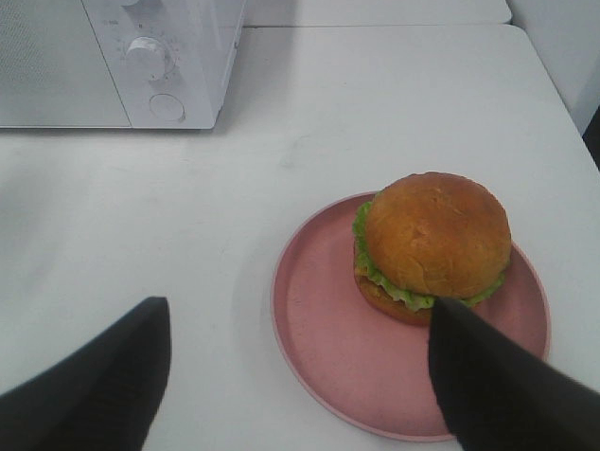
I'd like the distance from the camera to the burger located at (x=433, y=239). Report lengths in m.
0.305 meters
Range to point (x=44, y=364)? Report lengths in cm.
37.5 centimeters
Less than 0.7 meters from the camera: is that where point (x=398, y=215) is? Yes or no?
yes
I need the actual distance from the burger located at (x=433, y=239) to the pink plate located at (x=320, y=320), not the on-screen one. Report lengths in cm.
12.5 centimeters
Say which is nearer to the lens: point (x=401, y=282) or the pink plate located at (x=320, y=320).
point (x=401, y=282)
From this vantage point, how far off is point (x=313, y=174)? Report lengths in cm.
49.6 centimeters
